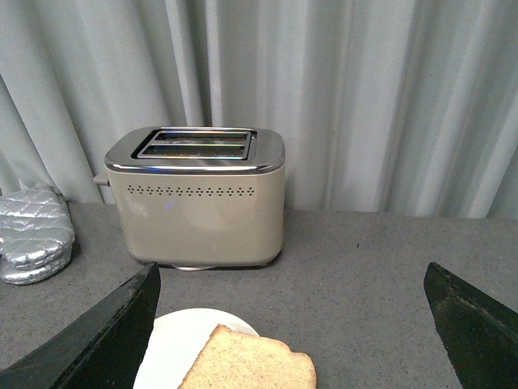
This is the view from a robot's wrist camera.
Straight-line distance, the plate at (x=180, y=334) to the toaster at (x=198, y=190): 18.3 cm.
